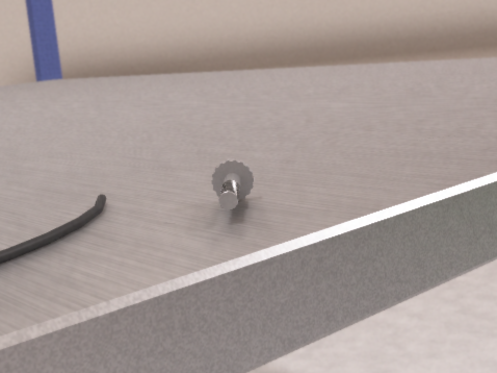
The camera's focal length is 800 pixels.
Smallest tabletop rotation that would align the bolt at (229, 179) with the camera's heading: 2 deg
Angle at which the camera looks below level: 11 deg
